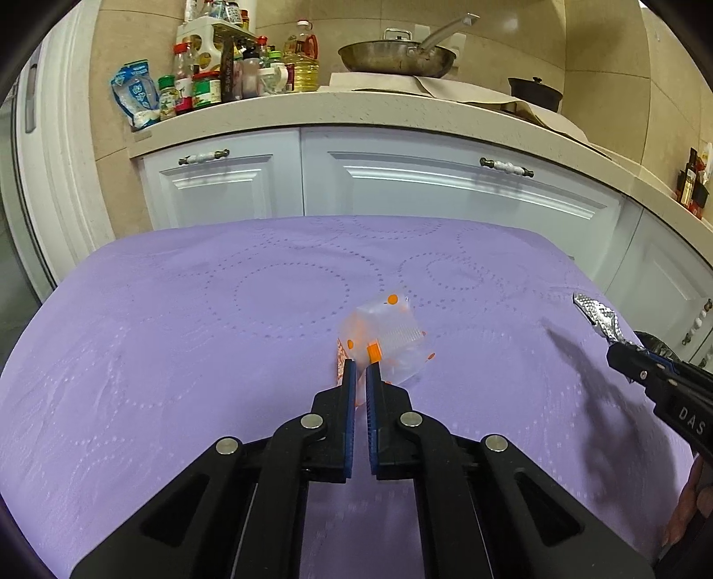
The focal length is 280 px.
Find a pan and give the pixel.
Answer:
[396,55]

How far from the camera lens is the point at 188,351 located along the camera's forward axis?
0.556 ft

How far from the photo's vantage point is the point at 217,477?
0.050 metres

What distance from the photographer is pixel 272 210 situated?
523mm

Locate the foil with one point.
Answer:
(599,316)

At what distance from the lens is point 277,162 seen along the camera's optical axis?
46.1cm

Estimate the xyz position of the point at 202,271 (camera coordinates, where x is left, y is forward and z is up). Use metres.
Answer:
(0.158, 0.249, 0.020)

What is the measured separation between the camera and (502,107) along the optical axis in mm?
439

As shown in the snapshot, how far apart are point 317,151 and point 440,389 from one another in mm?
450

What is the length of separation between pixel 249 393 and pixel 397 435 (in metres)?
0.111

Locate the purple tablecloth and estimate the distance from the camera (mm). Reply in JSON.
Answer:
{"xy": [177, 356], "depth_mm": 165}

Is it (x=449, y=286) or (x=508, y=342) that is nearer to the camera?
(x=508, y=342)

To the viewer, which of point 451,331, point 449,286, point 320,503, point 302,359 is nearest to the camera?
point 320,503

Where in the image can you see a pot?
(534, 90)

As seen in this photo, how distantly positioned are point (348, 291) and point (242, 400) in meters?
0.123

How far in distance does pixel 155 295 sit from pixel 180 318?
2.22 inches

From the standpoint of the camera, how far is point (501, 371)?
0.165 meters

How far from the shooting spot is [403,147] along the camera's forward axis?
438 millimetres

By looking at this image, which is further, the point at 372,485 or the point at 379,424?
the point at 372,485

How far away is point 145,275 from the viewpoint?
0.242 metres

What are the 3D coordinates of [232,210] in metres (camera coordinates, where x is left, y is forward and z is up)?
(0.259, 0.515, 0.167)
